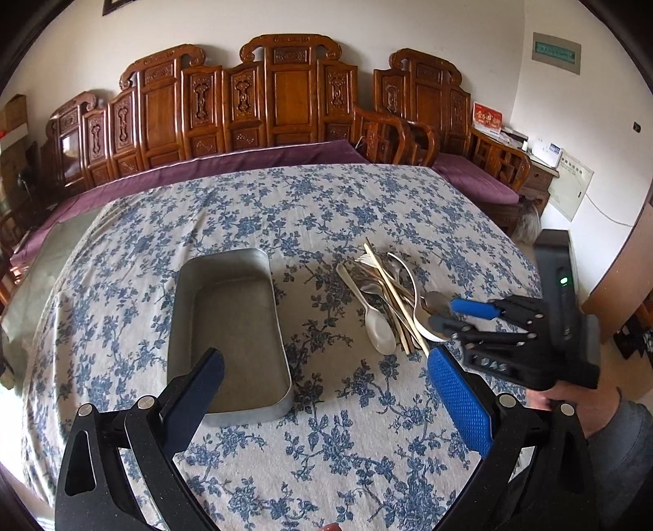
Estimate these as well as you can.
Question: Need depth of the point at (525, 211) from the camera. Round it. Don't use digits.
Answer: One hundred twenty-six centimetres.

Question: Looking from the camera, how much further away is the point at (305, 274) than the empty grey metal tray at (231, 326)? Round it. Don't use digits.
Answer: Seven centimetres.

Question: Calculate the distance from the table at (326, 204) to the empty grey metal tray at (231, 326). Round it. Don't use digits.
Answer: Thirty-three centimetres.

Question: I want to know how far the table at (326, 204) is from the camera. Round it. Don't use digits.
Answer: Fifty-one centimetres.

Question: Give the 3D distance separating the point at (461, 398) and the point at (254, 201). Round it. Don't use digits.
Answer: Fifty-three centimetres.

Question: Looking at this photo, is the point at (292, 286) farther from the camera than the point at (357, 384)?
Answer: Yes.

